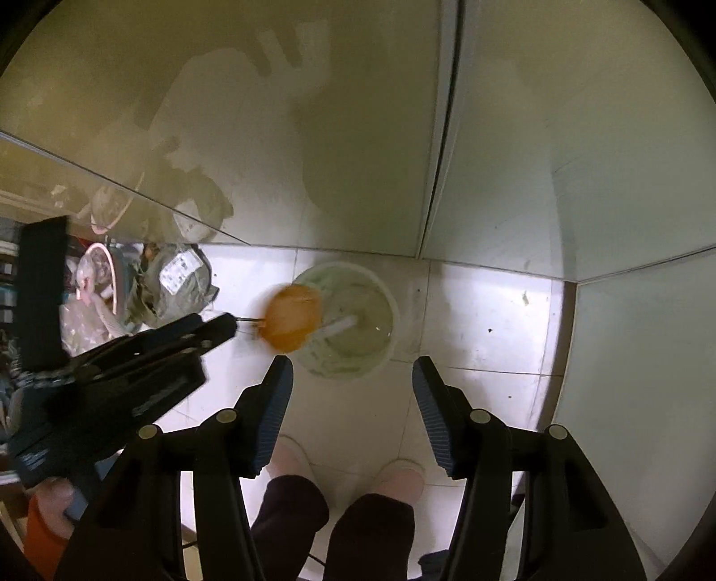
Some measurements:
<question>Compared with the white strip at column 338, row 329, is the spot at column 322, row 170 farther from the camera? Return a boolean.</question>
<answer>False</answer>
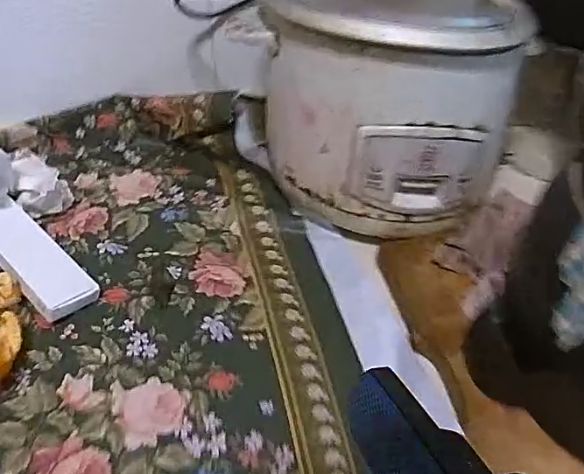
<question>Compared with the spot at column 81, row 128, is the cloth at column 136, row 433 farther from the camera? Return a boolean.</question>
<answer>False</answer>
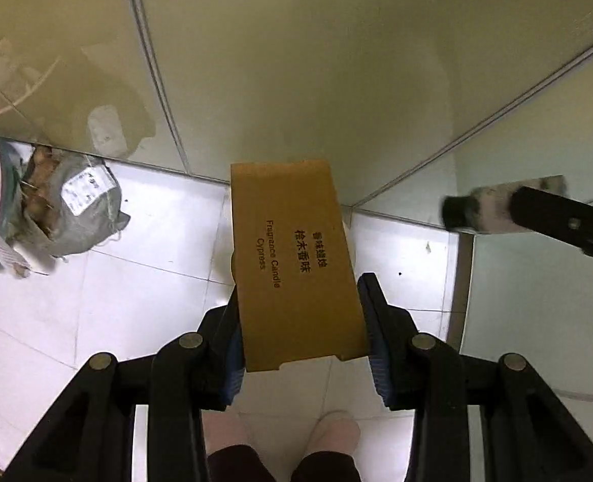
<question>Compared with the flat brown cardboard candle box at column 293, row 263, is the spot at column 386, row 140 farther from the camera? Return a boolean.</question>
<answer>True</answer>
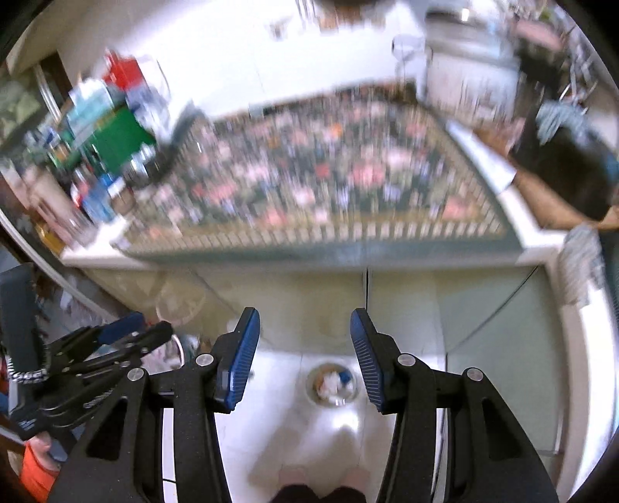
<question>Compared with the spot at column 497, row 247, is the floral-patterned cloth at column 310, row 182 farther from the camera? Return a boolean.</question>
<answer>True</answer>
